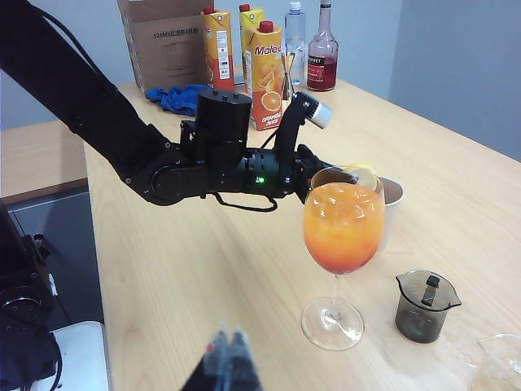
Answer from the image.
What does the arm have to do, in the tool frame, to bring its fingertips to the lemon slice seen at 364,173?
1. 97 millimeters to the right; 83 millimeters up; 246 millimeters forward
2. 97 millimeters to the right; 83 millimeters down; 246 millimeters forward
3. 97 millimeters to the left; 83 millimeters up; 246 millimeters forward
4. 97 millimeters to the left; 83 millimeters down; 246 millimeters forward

2

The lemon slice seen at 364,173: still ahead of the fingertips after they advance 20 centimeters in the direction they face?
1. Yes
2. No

1

